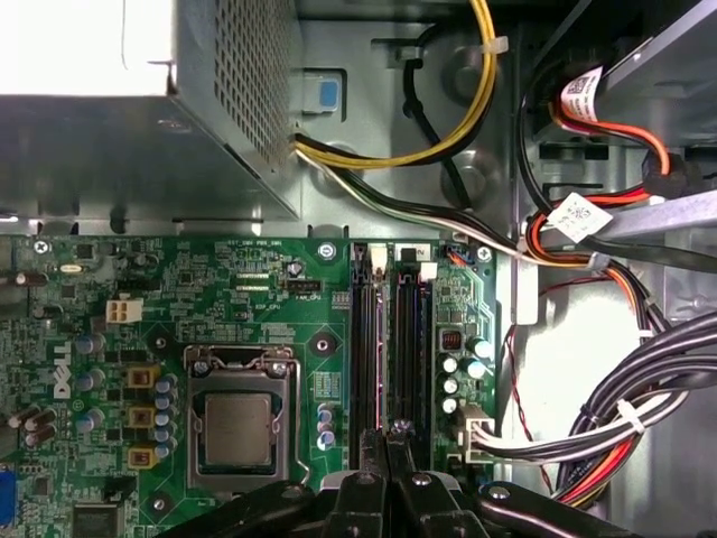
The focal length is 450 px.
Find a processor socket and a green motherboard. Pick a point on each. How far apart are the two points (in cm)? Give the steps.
Processor socket: pixel (236, 432), depth: about 20.0 cm
Green motherboard: pixel (122, 291), depth: about 20.5 cm
Offset in the image plane: about 8.3 cm
Depth offset = 20.5 - 20.0 = 0.5 cm
Total distance = sqrt(offset in the image plane^2 + depth offset^2) = sqrt(8.3^2 + 0.5^2) = 8.3 cm
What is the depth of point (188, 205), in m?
0.172
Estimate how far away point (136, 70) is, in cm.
6.4
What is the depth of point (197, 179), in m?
0.124
